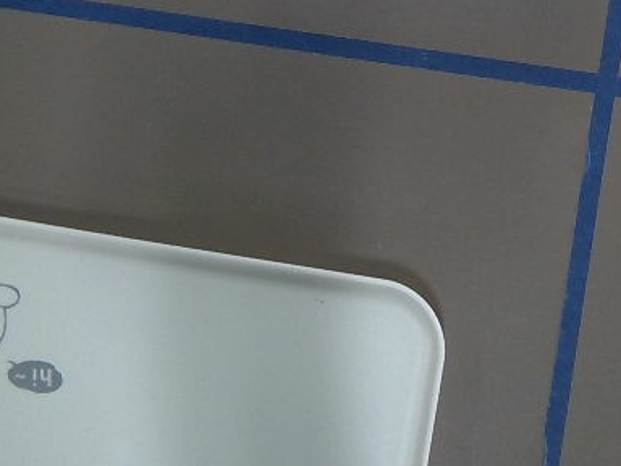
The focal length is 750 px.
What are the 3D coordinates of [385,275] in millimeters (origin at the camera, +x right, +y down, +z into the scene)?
(39, 22, 383)

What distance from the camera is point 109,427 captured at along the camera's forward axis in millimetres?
402

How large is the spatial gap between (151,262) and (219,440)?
0.319ft

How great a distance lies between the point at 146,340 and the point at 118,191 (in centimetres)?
7.8

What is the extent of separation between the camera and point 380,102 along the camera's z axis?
1.235 ft

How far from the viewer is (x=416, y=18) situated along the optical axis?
1.217 feet

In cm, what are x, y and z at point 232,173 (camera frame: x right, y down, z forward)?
(-4.0, -3.1, 38.7)

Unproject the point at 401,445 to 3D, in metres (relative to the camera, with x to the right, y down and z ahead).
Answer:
(0.047, 0.107, 0.386)

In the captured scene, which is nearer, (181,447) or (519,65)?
(519,65)

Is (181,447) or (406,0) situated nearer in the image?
(406,0)

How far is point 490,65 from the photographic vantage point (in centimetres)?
36.9

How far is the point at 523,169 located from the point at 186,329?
0.624 ft

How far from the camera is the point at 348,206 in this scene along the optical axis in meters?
0.38

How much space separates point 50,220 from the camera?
1.306 ft

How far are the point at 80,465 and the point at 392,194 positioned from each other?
0.21m

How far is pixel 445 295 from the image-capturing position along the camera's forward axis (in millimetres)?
381

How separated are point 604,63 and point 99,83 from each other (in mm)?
259

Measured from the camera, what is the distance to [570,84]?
0.37m

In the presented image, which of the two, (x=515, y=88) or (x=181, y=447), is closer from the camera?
(x=515, y=88)

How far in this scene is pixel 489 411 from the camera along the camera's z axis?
383 millimetres

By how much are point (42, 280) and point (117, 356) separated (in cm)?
5.5
